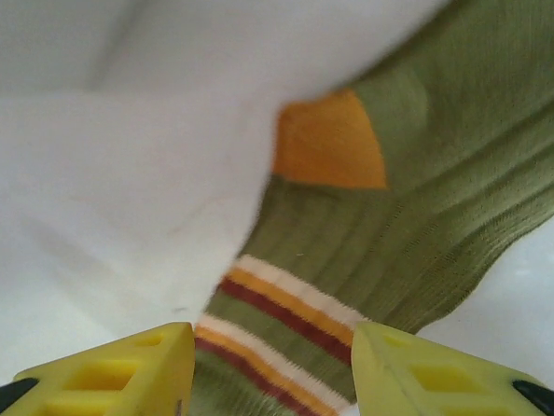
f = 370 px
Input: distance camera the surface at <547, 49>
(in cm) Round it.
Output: The camera is 12cm from the surface at <547, 49>.
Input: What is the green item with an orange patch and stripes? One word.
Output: Sock
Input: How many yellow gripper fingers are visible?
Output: There are two yellow gripper fingers.
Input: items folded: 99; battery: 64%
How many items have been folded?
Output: 99 items
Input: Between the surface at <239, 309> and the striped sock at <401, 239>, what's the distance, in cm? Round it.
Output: Best guess: 9cm.
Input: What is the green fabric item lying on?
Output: It is lying on a white surface.
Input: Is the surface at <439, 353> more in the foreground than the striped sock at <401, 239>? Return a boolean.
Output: True
